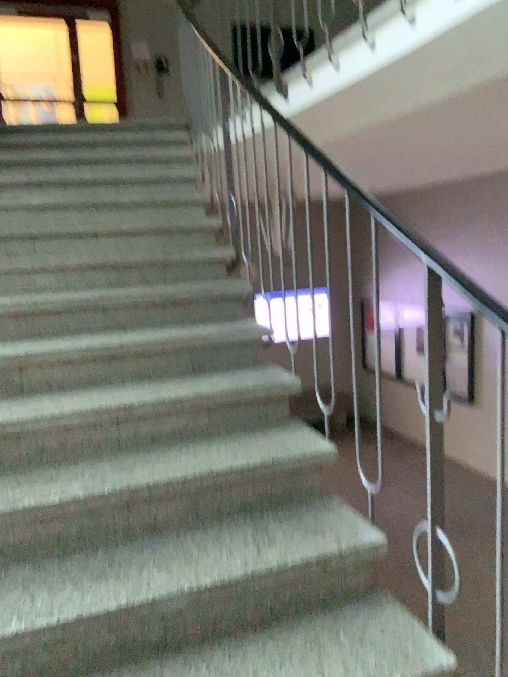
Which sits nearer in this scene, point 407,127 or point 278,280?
point 278,280

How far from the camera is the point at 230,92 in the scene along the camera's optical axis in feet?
9.39

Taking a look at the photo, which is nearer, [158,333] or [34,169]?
[158,333]

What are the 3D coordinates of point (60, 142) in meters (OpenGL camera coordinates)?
(-1.43, 1.40, -4.20)

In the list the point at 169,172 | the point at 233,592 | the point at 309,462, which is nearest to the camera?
the point at 233,592

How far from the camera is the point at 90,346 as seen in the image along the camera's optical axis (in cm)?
225

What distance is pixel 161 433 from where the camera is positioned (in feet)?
6.28

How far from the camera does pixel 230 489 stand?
170 centimetres

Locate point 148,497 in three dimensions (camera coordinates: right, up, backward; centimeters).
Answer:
(-30, -48, -164)

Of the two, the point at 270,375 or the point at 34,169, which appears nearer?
the point at 270,375

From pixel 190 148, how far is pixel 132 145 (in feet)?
1.40

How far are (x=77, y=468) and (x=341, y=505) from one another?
863mm

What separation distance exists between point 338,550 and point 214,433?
2.06 feet

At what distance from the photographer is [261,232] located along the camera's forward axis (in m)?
2.46

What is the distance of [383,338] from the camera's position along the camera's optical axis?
152 cm

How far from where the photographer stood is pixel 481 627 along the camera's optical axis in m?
4.18

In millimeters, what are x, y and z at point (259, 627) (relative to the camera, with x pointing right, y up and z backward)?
(17, -768, -1466)

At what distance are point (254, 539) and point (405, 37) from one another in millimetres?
2166

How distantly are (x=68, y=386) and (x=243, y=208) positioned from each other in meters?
1.16

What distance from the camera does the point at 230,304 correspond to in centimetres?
269

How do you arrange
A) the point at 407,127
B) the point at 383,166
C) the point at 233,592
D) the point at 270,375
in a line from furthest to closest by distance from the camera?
the point at 383,166 > the point at 407,127 > the point at 270,375 > the point at 233,592

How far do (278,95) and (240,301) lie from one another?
138cm

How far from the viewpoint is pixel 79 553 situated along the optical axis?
1566mm
